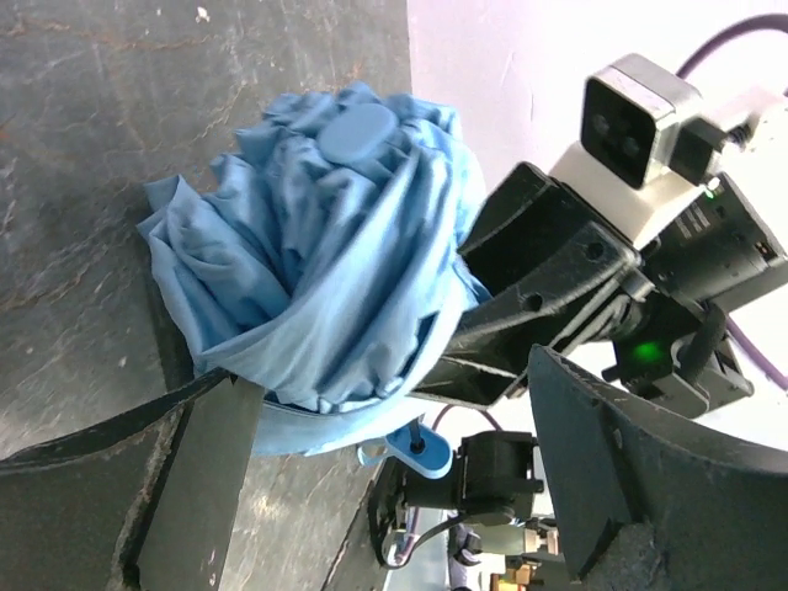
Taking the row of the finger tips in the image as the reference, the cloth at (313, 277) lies above it.
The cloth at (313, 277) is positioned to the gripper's left.
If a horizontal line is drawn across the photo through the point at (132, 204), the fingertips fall below it.
